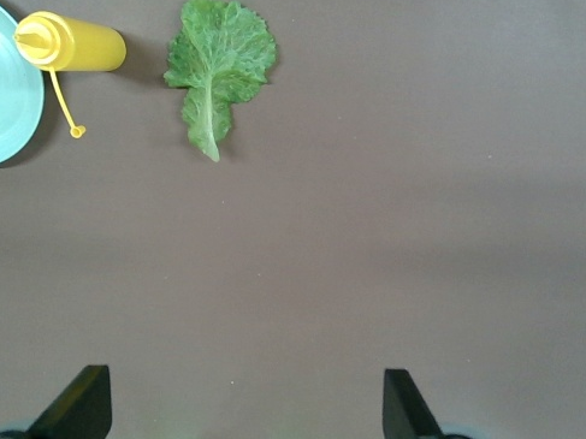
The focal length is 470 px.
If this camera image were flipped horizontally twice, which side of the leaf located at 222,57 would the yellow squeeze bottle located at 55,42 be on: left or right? left
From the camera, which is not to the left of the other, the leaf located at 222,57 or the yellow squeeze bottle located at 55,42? the leaf
